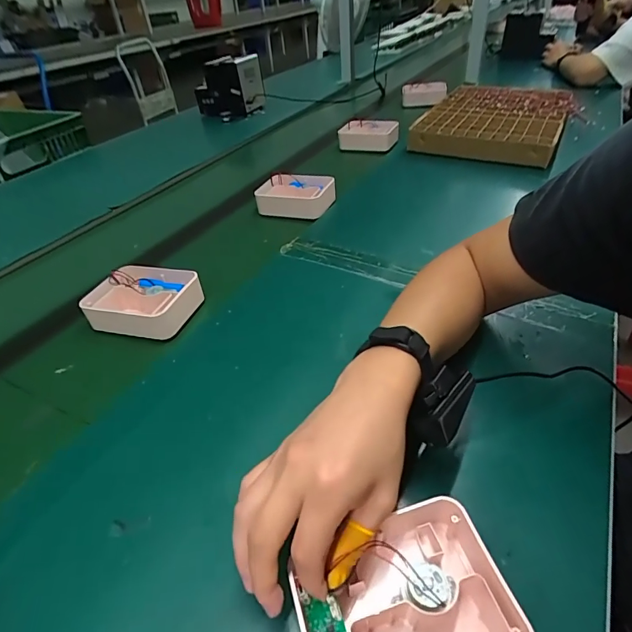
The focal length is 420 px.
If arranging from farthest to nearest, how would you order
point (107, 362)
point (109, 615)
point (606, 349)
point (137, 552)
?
point (107, 362)
point (606, 349)
point (137, 552)
point (109, 615)

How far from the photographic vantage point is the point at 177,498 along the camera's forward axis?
355mm

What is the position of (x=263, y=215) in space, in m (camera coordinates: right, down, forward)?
(-0.094, -0.181, 0.751)

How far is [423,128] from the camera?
2.909 feet

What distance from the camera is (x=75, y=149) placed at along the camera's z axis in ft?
3.982

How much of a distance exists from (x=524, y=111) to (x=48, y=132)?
1.200 metres

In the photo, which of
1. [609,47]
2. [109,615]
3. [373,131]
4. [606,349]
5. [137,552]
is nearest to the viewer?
[109,615]

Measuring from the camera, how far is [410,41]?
1990 mm

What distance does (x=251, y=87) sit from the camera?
1193 millimetres

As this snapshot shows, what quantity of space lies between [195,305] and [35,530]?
0.968 feet

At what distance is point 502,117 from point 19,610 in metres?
1.082

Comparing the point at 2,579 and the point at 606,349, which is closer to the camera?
the point at 2,579

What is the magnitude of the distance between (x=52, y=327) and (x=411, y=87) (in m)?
1.125

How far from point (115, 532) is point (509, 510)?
325 millimetres

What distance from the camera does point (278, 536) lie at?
242 mm

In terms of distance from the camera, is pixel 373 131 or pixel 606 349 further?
pixel 373 131

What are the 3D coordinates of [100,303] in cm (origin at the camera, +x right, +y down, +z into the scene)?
(-27.0, -1.6, 52.3)

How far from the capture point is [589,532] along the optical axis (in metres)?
0.343

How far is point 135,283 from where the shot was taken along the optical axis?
55.5 centimetres

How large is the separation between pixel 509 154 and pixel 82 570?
35.28 inches

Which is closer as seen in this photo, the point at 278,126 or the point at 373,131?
the point at 373,131

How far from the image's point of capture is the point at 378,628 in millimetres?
271

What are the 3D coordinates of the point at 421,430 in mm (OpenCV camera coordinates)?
(80, 87, 317)
